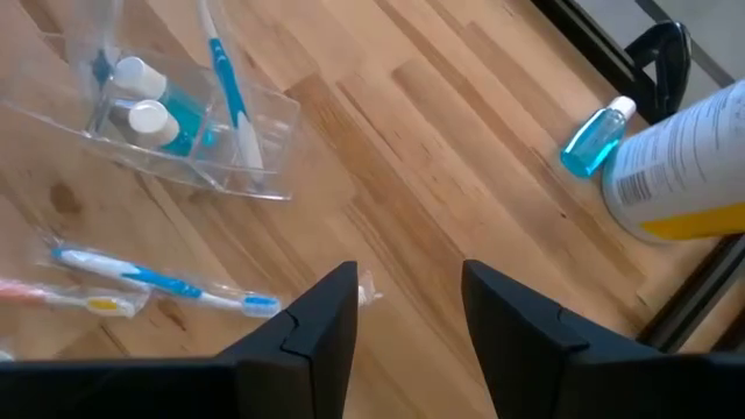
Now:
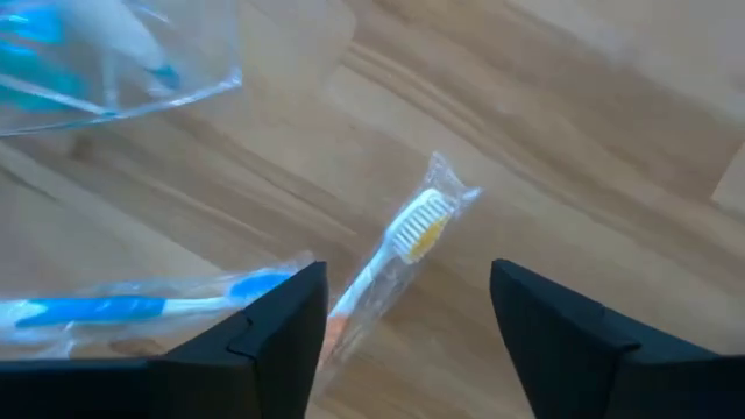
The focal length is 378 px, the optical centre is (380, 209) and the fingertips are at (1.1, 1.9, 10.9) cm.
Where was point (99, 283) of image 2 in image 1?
[172, 269]
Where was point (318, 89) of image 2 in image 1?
[324, 217]
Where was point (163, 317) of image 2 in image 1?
[197, 299]
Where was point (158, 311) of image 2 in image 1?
[197, 296]
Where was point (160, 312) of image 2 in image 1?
[198, 296]
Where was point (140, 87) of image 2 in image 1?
[240, 183]
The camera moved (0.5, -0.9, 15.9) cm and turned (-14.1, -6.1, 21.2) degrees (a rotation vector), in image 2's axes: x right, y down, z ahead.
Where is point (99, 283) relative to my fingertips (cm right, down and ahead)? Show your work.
Match in image 1: (172, 269)
Lens distortion: small
Corrected for the turn = (172, 269) rotated by (14.1, 6.1, -21.2) degrees = (242, 236)
Disparity in x = 242 - 99 = 143 px
Pixels from centre = 242 - 380 = -138 px
Depth = (focal length · move right - pixels from centre · move ahead) / disparity = (378 · 0.5 - (-138) · 15.9) / 143 = (189 - (-2194.2)) / 143 = 2383.2 / 143 = 16.7 cm
Right of the camera ≈ -12.6 cm
Down from the camera ≈ 3.3 cm
Offset = (right, down, depth) - fingertips = (-12.6, 3.3, 16.7) - (1.1, 1.9, 10.9) = (-13.7, 1.4, 5.8) cm
Is that point where the fingertips would close? no
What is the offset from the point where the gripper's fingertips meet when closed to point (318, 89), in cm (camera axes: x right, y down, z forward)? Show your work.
Match in image 1: (324, 217)
Lens distortion: small
Corrected for the turn = (324, 217) rotated by (14.1, 6.1, -21.2) degrees = (353, 138)
Disparity in y = 138 - 89 = 49 px
Pixels from centre = 138 - 209 = -71 px
Depth = (focal length · move down - pixels from centre · move ahead) / disparity = (378 · (-0.9) - (-71) · 15.9) / 49 = (-340.2 - (-1128.9)) / 49 = 788.7 / 49 = 16.1 cm
Right of the camera = (x - centre x) · depth / focal length = (318 - 380) · 16.1 / 378 = -2.6 cm
Down from the camera = (y - centre y) · depth / focal length = (89 - 209) · 16.1 / 378 = -5.1 cm
Offset = (right, down, depth) - fingertips = (-2.6, -5.1, 16.1) - (1.1, 1.9, 10.9) = (-3.7, -7.0, 5.2) cm
Is that point where the fingertips would close? no
